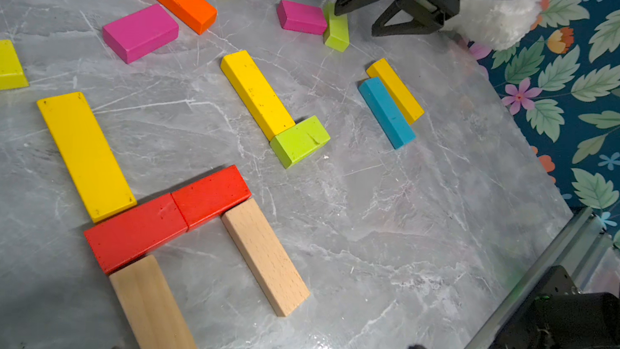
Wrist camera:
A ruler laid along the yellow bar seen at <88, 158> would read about 0.091 meters.
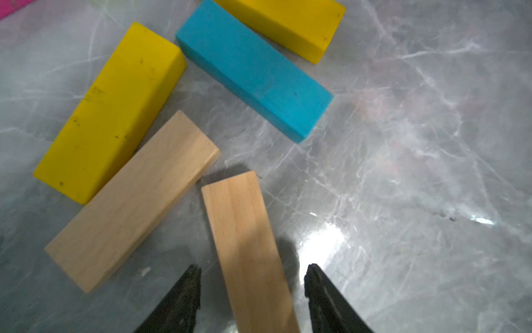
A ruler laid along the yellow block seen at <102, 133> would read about 0.091 meters.
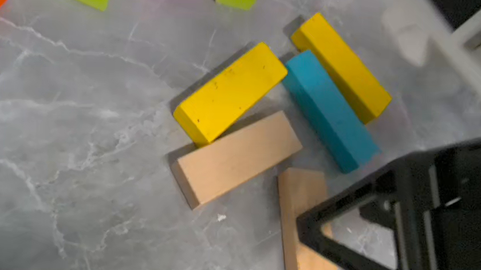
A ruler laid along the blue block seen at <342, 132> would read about 0.090 meters.
